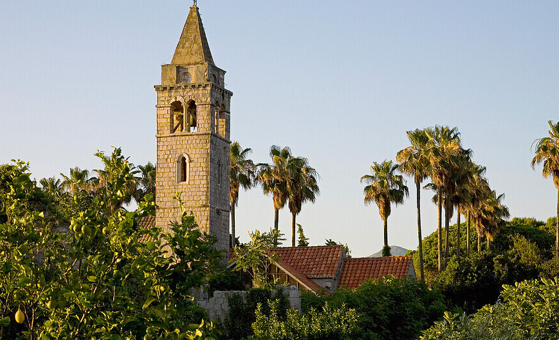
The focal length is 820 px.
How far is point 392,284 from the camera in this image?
98.6 feet

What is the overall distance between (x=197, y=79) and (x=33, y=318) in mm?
32264

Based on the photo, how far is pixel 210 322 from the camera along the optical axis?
8.13 m

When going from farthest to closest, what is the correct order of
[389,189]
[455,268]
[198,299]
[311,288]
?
[389,189]
[455,268]
[311,288]
[198,299]

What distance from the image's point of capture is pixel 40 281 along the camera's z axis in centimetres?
844

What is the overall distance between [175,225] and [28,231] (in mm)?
1845

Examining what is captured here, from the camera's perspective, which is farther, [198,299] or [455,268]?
[455,268]

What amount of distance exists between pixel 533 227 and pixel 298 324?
183 ft

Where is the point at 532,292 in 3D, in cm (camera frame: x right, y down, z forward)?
(571, 278, 1867)

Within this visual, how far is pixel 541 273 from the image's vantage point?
4521cm

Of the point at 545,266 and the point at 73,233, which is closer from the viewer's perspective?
the point at 73,233

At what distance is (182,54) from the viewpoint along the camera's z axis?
135ft

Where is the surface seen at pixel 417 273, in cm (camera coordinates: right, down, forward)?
(1085, 813, 6470)

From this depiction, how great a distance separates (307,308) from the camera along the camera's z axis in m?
28.1

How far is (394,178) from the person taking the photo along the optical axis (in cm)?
5502

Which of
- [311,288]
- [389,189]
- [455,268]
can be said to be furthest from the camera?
[389,189]

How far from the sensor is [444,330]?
17509 mm

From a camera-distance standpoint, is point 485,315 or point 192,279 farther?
point 485,315

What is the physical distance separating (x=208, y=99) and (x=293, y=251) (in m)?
9.07

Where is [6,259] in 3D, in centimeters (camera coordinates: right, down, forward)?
(-295, 97, 881)

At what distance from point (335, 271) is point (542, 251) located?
2958cm

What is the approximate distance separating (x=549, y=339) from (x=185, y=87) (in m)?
26.1

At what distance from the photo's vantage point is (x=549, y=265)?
49.3 m
